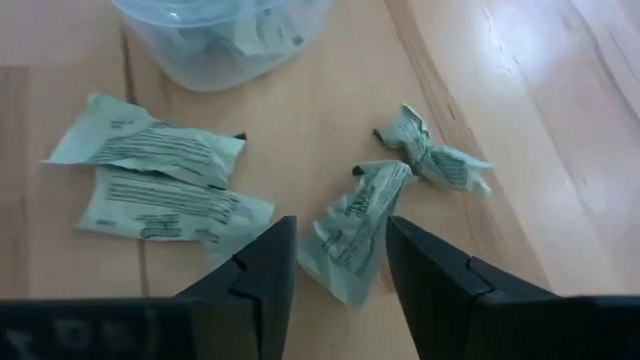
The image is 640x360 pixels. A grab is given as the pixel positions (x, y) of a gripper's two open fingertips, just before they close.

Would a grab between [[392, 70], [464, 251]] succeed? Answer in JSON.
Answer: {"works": true}

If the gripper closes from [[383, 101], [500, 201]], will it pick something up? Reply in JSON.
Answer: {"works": true}

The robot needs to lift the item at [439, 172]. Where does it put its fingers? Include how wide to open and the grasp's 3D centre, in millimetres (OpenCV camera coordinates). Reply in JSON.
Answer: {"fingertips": [[369, 92], [499, 231]], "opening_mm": 74, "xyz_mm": [46, -8, 129]}

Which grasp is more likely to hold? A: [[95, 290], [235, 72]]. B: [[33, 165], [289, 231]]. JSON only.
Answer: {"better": "B", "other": "slips"}

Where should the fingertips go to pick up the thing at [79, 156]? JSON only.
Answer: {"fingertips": [[45, 144], [293, 215]]}

